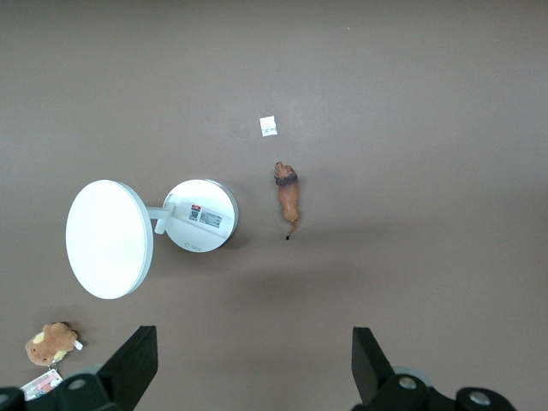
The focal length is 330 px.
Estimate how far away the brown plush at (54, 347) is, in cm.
57.3
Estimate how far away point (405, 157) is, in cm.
53.3
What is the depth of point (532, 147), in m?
0.521
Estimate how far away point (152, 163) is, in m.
0.553
